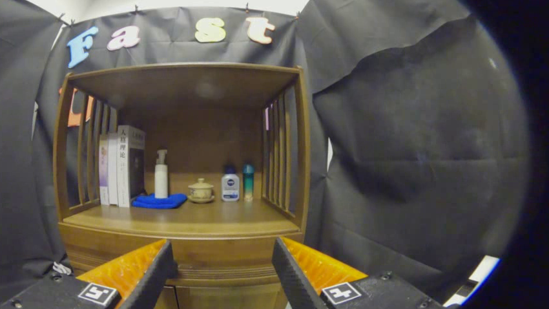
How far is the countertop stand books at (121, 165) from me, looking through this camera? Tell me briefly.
The countertop stand books at (121, 165) sits 18.3 inches from the camera.
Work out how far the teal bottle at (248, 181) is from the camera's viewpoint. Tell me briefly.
The camera is separated from the teal bottle at (248, 181) by 28.1 inches.
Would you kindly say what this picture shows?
The picture shows a robot gripper's view of a wooden shelf holding books, bottles, a blue cloth and a small lidded pot, surrounded by dark fabric.
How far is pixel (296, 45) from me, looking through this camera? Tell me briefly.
In camera coordinates, pixel (296, 45) has a depth of 48.4 inches.
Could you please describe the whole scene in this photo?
A wooden shelf unit with slatted sides stands in front of dark, creased fabric, with colorful letters attached above it. On the shelf are some upright books, a white pump bottle, a blue cloth, a small lidded pot and two more bottles. Two gripper fingers with orange parts and black-and-white square markers reach in from the bottom of the picture.
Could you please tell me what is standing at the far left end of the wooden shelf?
Some upright books
